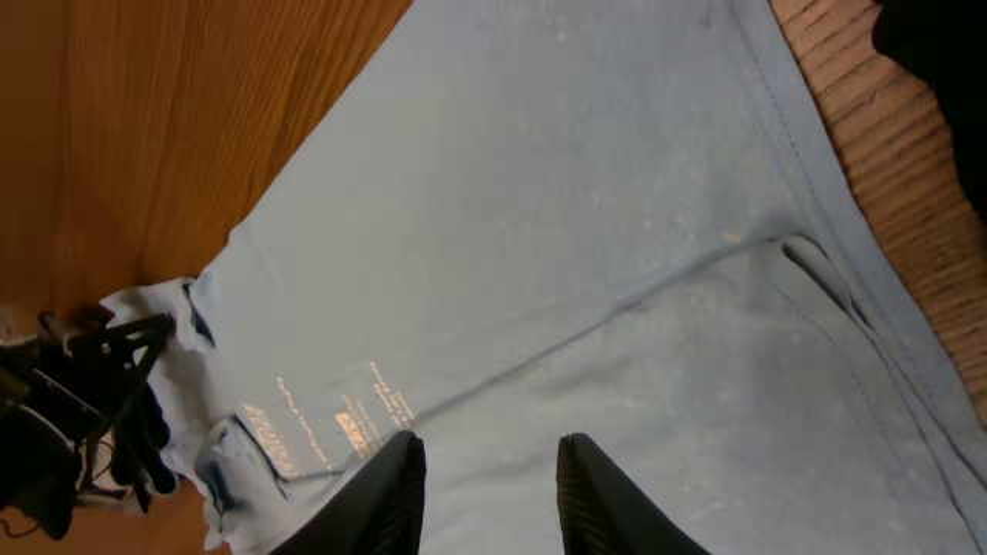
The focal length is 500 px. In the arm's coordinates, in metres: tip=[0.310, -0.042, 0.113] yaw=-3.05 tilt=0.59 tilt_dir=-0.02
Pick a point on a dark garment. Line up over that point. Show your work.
Dark garment: at (927, 30)
Where the gripper would land: (669, 270)
Offset right in the picture ≈ 0.055 m
Offset up in the picture ≈ 0.078 m
Picture right, in the arm's axes = (cos(yaw), sin(yaw)) = (cos(-3.05), sin(-3.05)) = (-0.996, -0.091)
Picture up, in the arm's axes = (-sin(yaw), cos(yaw)) = (0.091, -0.996)
Move = offset right · picture right + offset up · picture up = 0.055 · (-0.996, -0.091) + 0.078 · (0.091, -0.996) = (-0.048, -0.083) m
New position = tip + move = (0.310, -0.042) + (-0.048, -0.083) = (0.262, -0.125) m
Length of the move = √((-0.048)² + (-0.083)²) = 0.096 m
Lined up before the move (within 0.02 m)? 0.096 ≥ 0.02, so no
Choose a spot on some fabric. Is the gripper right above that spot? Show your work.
Fabric: at (549, 253)
Where the gripper would land: (669, 270)
Offset right in the picture ≈ -0.052 m
Offset up in the picture ≈ -0.003 m
Picture right, in the arm's axes = (cos(yaw), sin(yaw)) = (cos(-3.05), sin(-3.05)) = (-0.996, -0.091)
Picture up, in the arm's axes = (-sin(yaw), cos(yaw)) = (0.091, -0.996)
Move = offset right · picture right + offset up · picture up = -0.052 · (-0.996, -0.091) + (-0.003) · (0.091, -0.996) = (0.052, 0.008) m
New position = tip + move = (0.310, -0.042) + (0.052, 0.008) = (0.362, -0.034) m
Length of the move = √(0.052² + 0.008²) = 0.053 m
Lined up (within 0.02 m)? 0.053 ≥ 0.02, so no
